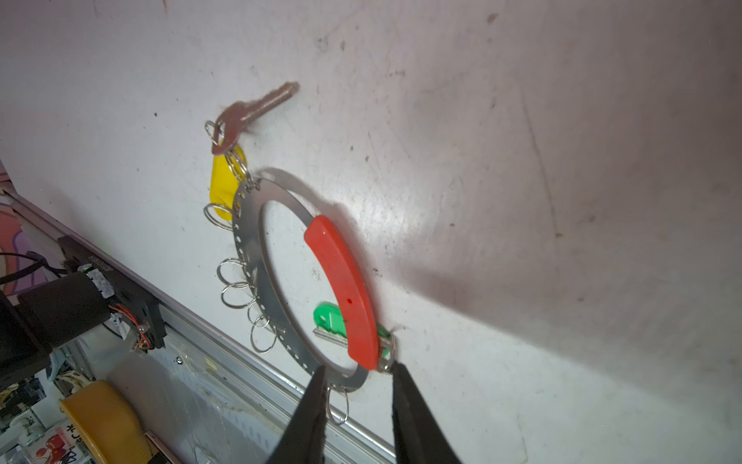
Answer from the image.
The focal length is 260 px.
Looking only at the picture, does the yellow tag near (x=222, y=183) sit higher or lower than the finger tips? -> Higher
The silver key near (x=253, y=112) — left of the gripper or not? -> Yes
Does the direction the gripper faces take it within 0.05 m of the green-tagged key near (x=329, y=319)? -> Yes
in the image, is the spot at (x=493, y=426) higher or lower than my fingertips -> Lower
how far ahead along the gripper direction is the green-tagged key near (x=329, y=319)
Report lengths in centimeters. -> 5.3 cm
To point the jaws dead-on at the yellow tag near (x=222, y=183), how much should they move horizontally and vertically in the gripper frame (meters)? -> 0.076 m to the left, 0.043 m up
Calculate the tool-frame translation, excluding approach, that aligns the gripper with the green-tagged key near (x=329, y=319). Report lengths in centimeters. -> 1.4 cm to the left, 2.4 cm down
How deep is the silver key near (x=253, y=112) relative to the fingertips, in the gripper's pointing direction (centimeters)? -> 7.4 cm
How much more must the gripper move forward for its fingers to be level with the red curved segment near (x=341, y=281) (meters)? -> 0.039 m
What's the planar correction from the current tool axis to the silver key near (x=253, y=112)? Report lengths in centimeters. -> 4.7 cm to the left, 7.9 cm up
